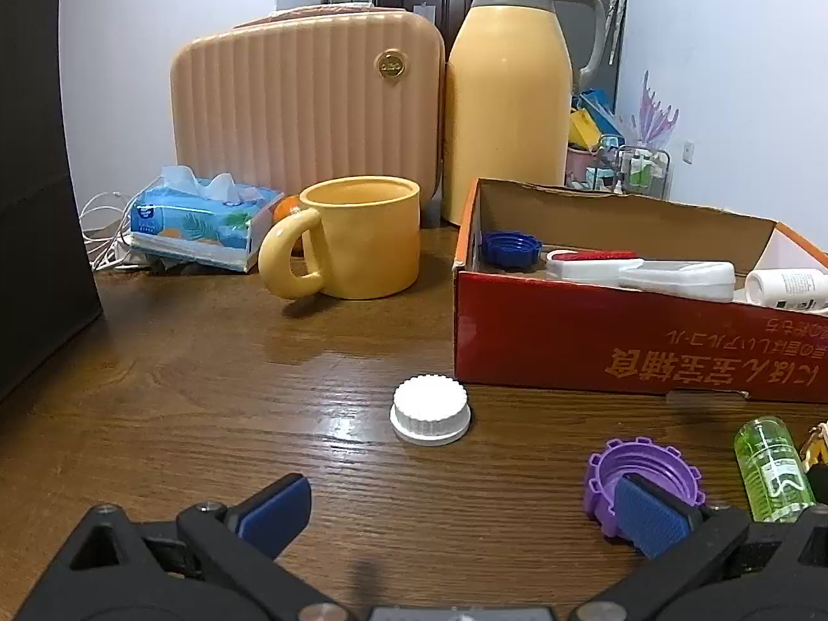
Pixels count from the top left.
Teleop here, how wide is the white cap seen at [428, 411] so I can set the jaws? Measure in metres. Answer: 0.040 m
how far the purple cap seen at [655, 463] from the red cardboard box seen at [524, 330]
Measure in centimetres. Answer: 9.7 cm
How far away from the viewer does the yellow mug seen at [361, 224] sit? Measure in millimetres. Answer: 325 mm
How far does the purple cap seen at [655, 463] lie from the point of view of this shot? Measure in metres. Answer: 0.210 m
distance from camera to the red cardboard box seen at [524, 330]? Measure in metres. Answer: 0.251 m
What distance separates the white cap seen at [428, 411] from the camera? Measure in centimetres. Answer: 23.2 cm
